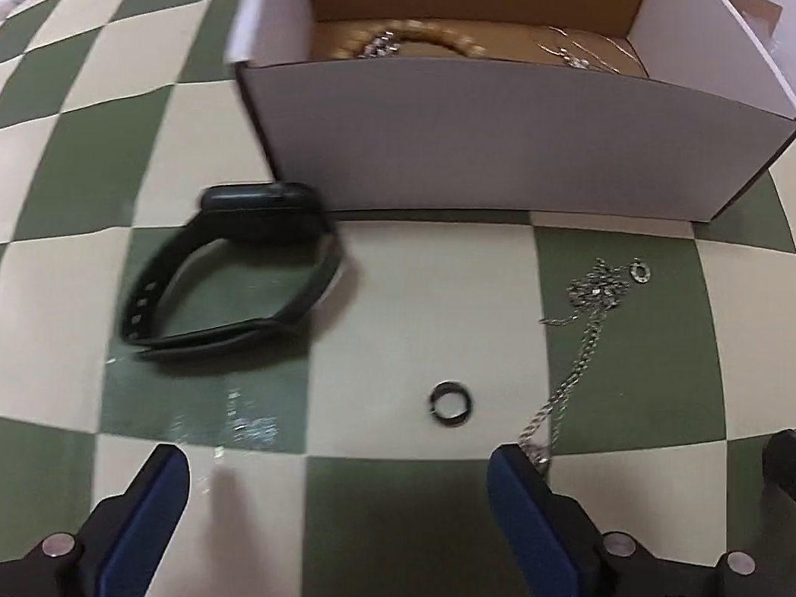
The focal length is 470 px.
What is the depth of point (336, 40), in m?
0.19
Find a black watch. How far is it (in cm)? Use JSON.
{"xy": [280, 213], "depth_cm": 13.6}
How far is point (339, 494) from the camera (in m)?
0.14
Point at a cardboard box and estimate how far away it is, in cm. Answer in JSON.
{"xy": [499, 131], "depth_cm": 11.8}
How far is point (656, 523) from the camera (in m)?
0.12
